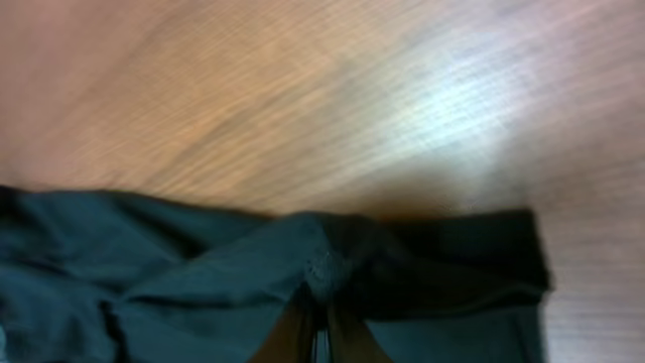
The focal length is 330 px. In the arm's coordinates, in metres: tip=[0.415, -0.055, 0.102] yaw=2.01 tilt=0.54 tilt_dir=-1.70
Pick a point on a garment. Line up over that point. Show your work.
Garment: pixel (151, 280)
Spot straight below the gripper: (404, 215)
Gap right in the image ≈ -0.220 m
Gap up in the image ≈ -0.085 m
Image right, in the arm's axes = (cos(yaw), sin(yaw)) = (cos(2.01), sin(2.01)) = (-0.425, 0.905)
Image up, in the arm's axes = (-sin(yaw), cos(yaw)) = (-0.905, -0.425)
Move = gap right × image right + gap up × image up = -0.220 × (-0.425, 0.905) + (-0.085) × (-0.905, -0.425) = (0.170, -0.163) m
Target = tip + move = (0.415, -0.055) + (0.170, -0.163) = (0.585, -0.218) m
Length of the move = √(0.170² + (-0.163)²) = 0.236 m
Lined up before the move (within 0.02 m)? 0.236 ≥ 0.02, so no
